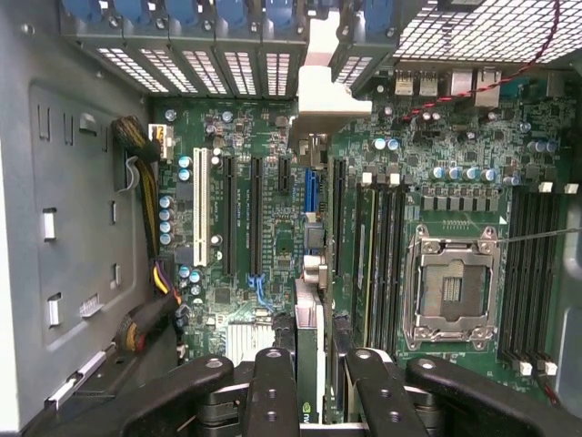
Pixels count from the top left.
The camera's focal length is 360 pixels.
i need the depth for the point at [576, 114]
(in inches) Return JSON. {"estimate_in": 10.9}
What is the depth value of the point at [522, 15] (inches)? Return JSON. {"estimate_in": 6.7}
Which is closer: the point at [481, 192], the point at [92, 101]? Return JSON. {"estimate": "point at [92, 101]"}
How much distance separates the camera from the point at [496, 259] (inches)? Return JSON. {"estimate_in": 11.2}
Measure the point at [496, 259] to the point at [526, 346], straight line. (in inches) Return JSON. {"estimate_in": 3.0}
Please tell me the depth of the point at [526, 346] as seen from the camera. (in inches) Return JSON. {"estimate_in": 11.4}
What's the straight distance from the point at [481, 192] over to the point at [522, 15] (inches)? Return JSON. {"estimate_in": 5.4}
